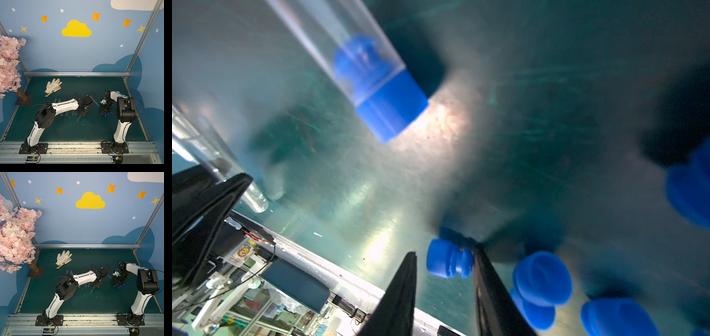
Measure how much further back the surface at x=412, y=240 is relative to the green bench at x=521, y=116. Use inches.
2.9 in.

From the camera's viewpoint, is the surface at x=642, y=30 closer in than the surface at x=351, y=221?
Yes.

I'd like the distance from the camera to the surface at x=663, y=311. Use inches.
2.8 in.

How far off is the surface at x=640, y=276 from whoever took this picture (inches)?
2.5 in.

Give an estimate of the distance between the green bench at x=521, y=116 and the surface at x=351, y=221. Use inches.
5.5 in.

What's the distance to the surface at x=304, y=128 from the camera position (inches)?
3.4 in.

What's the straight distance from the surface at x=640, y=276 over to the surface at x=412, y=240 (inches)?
4.0 in.

